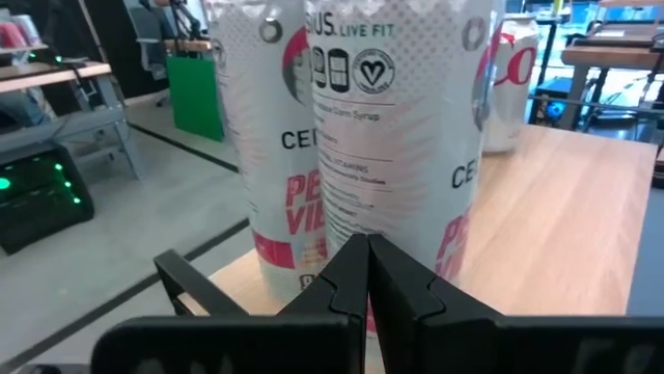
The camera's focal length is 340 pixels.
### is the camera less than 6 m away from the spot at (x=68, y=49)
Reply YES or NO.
YES

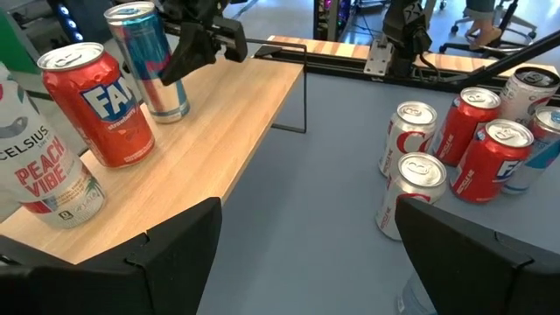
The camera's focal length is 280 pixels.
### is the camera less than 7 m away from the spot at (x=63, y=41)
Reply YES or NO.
YES

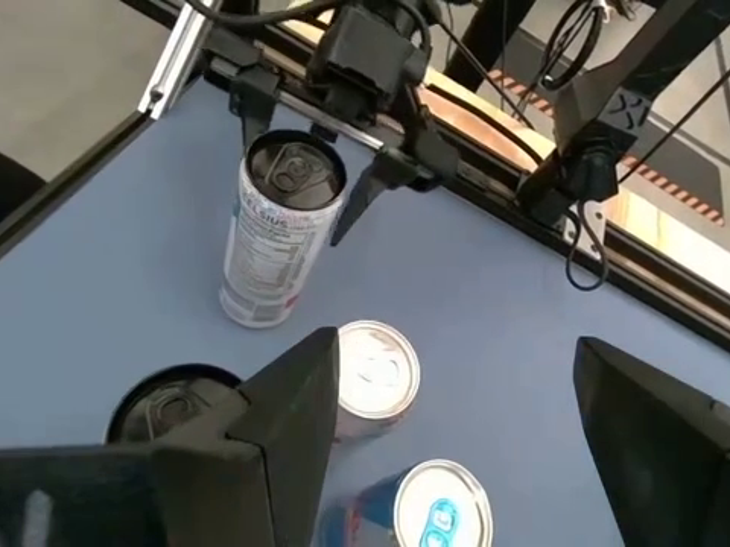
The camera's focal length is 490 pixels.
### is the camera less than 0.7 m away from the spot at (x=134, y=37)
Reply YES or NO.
NO

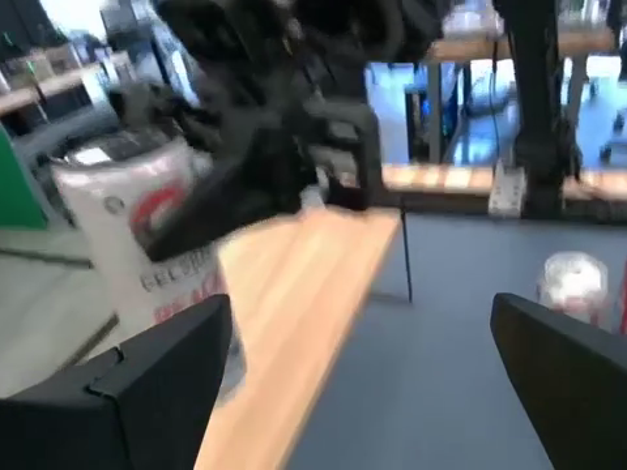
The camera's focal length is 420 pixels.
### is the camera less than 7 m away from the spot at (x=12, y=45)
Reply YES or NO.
YES

